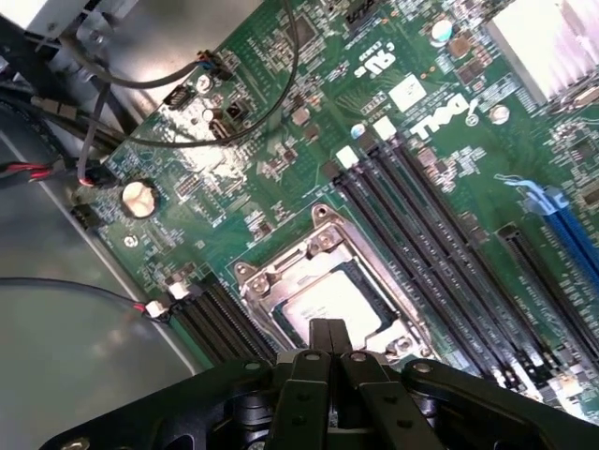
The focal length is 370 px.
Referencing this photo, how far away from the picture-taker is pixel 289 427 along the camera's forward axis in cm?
7.2

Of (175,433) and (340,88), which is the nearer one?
(175,433)

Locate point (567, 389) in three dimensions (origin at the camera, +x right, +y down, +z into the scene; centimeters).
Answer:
(12.4, 7.4, 16.8)

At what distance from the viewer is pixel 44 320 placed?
0.170 meters

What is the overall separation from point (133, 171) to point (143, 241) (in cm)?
4.1

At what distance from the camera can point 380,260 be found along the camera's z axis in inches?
7.41

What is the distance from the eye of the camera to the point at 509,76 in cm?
16.0

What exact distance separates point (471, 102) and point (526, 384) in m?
0.140

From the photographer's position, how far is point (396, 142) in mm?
169

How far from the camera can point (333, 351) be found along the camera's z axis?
0.389 ft

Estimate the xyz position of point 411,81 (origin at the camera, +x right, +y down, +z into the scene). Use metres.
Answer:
(0.051, -0.068, 0.168)

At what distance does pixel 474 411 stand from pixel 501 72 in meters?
0.142

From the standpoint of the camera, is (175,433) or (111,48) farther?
(111,48)

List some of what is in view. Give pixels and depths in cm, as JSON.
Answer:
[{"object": "motherboard", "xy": [281, 141], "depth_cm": 18.6}]

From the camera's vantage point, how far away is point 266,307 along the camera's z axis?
0.667ft

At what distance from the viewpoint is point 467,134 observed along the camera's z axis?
0.169 metres

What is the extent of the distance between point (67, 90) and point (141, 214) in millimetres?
88

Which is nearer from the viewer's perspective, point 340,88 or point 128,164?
point 340,88
